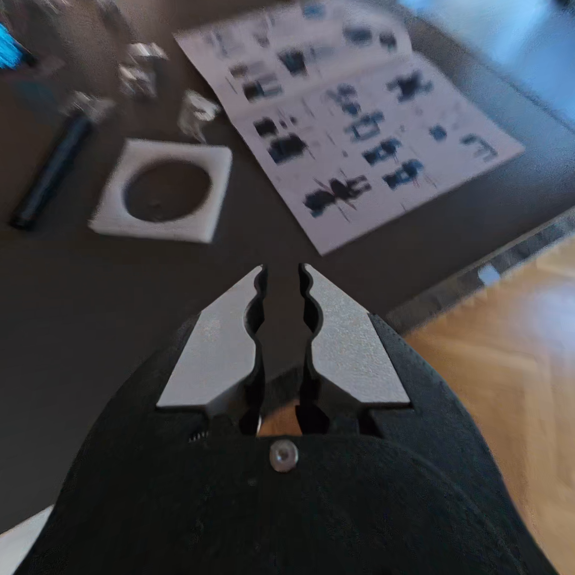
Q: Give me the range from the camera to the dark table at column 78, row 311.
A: 0.218 m.
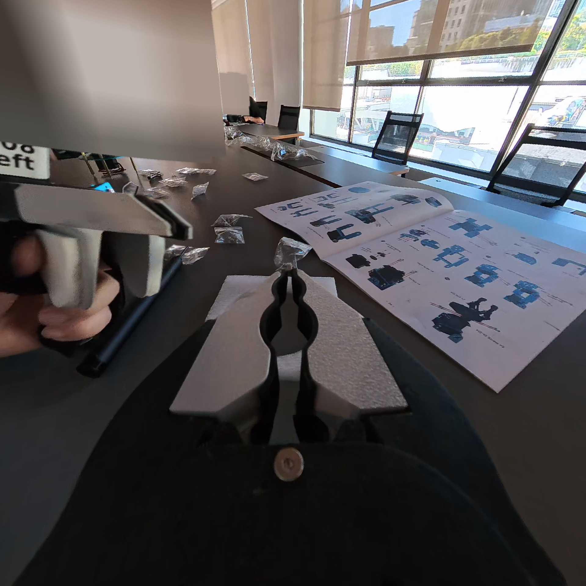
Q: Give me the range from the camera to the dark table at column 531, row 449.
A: 0.149 m.
